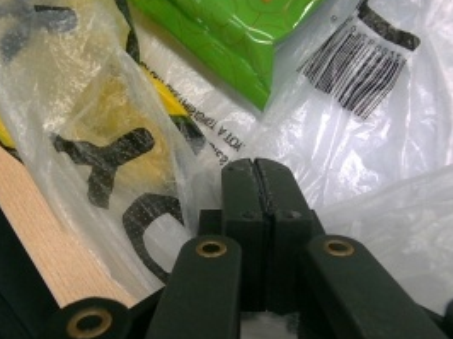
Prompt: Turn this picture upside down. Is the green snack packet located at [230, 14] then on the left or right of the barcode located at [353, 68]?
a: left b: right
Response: b: right

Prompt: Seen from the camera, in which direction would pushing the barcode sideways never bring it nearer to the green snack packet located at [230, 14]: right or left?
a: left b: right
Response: b: right

